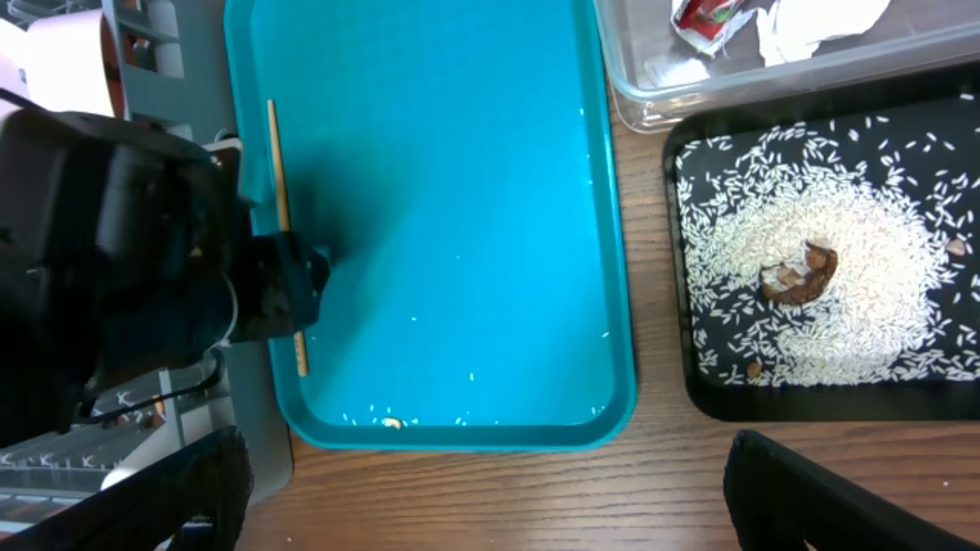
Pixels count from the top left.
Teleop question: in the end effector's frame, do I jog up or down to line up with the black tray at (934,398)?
down

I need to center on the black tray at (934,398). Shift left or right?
right

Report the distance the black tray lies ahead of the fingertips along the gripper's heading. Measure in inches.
6.5

